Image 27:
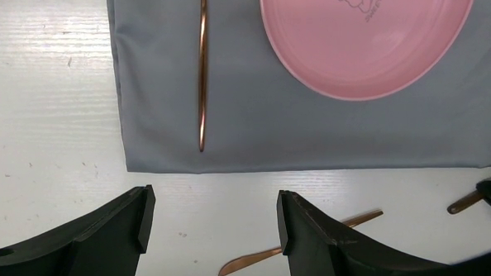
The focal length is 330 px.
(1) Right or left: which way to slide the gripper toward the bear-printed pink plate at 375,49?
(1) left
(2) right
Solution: (2)
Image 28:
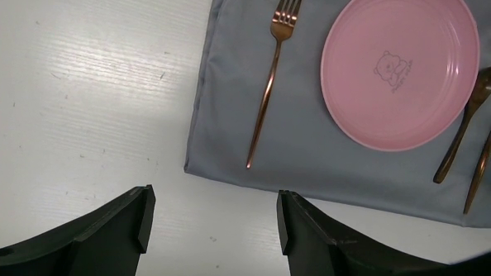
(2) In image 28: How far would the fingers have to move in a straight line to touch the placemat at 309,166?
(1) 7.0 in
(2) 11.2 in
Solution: (2)
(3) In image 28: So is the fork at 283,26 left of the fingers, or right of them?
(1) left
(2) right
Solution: (2)
